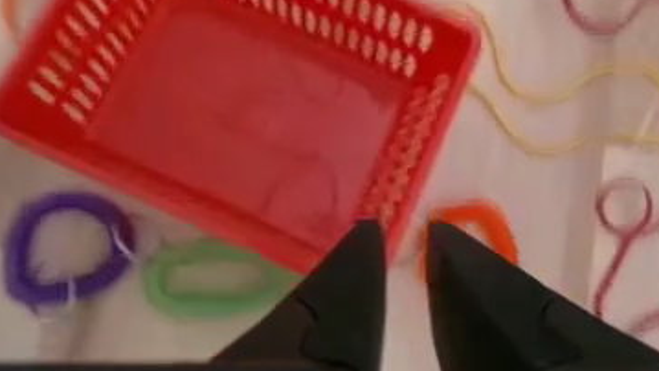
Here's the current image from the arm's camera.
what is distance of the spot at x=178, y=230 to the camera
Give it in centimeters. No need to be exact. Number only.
26
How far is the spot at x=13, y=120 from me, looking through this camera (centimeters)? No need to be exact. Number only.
21
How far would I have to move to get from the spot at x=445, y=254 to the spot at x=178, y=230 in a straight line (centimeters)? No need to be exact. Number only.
19
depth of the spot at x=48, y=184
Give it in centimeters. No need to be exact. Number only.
26
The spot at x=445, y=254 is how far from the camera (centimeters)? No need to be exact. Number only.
9
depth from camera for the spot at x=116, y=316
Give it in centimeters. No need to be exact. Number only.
26
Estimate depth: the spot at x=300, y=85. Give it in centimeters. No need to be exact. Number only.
27
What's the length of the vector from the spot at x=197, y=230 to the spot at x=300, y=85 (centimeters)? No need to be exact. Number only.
8
